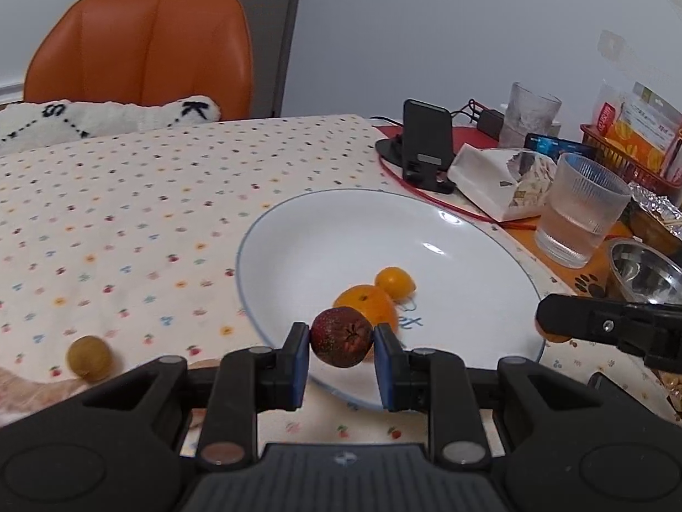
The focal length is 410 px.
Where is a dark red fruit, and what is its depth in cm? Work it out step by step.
Pixel: (340, 330)
Opposite edges: (313, 322), (368, 350)
Apparent span = √((368 - 313)² + (350 - 322)²) = 62 px
Physical span ≈ 2.3 cm
Distance = focal length · physical span / apparent span = 410 · 2.3 / 62 = 15.2 cm
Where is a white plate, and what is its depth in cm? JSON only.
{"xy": [321, 243], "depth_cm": 30.7}
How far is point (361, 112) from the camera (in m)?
1.378
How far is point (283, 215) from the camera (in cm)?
29.2
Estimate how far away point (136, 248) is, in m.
0.280
